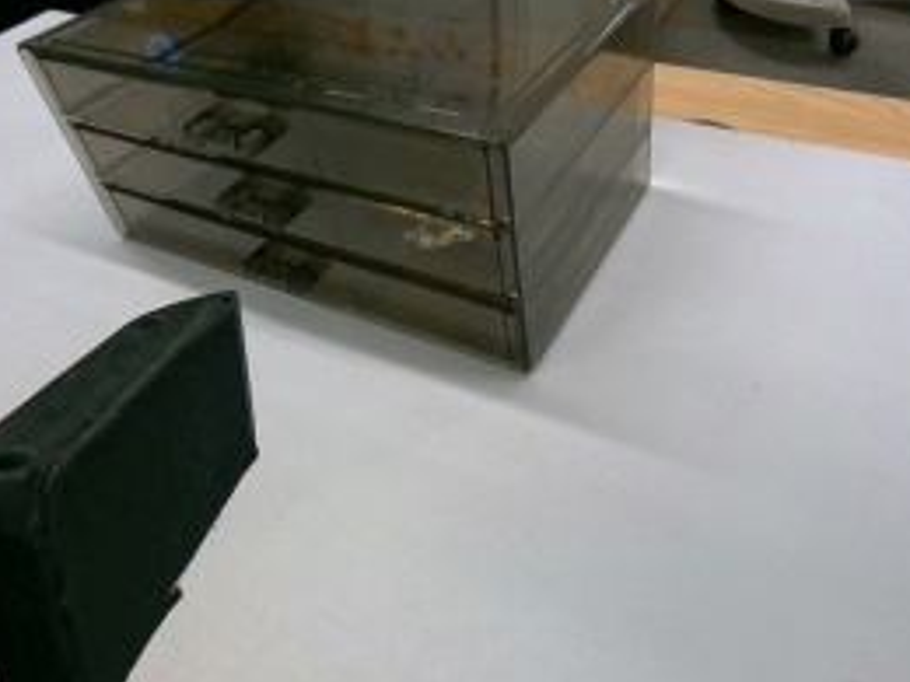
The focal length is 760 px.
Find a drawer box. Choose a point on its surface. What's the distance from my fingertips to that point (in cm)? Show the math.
Where the fingertips would meet: at (587, 313), depth ≈ 11.2 cm
Drawer box: at (355, 120), depth ≈ 24.7 cm
Ahead = object depth - fingertip depth = 24.7 - 11.2 = 13.5 cm
Right of the fingertips ≈ -6.5 cm
Down from the fingertips ≈ -5.5 cm
Total distance = √(ahead² + right² + down²) = √(13.5² + (-6.5)² + (-5.5)²) = 16.0 cm
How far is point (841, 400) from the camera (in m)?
0.270
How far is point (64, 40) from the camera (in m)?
0.315
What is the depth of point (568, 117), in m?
0.260
